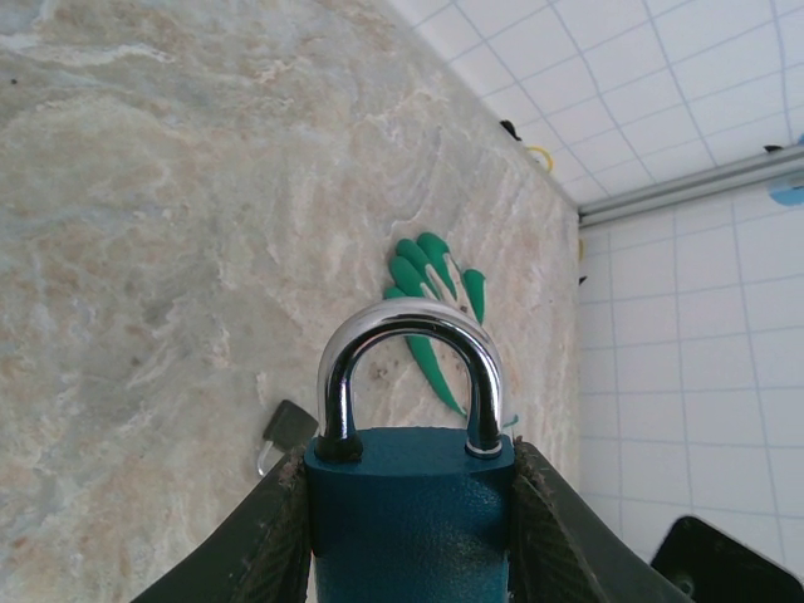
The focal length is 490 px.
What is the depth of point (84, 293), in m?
0.254
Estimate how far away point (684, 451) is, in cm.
64.5
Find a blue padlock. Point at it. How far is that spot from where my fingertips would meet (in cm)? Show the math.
Where the fingertips would meet: at (407, 473), depth ≈ 9.6 cm
Blue padlock: at (411, 501), depth ≈ 8.2 cm
Forward = object depth - fingertip depth = 8.2 - 9.6 = -1.4 cm
Right of the fingertips ≈ 0.0 cm
Down from the fingertips ≈ 0.0 cm
Straight-line distance = √(forward² + right² + down²) = √((-1.4)² + 0.0² + 0.0²) = 1.4 cm
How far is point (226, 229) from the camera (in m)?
0.320
